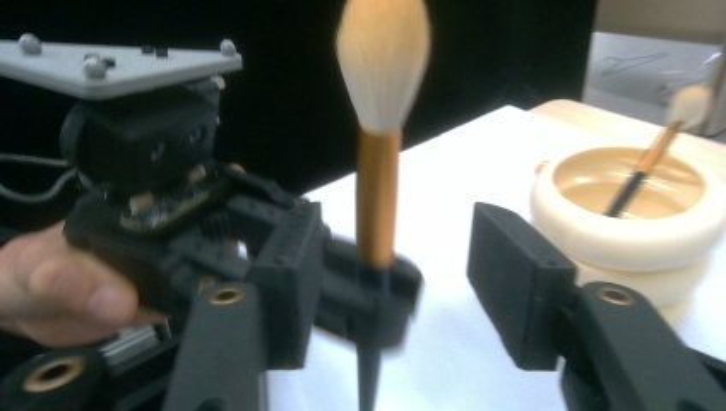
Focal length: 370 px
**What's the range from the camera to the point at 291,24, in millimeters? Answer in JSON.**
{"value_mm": 554}

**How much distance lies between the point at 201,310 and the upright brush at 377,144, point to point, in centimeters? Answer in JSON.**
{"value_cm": 6.4}

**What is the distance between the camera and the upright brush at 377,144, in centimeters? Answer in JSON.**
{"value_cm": 10.6}

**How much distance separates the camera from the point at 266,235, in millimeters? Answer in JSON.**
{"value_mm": 165}

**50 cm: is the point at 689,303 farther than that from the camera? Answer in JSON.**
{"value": false}

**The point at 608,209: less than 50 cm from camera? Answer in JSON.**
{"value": true}

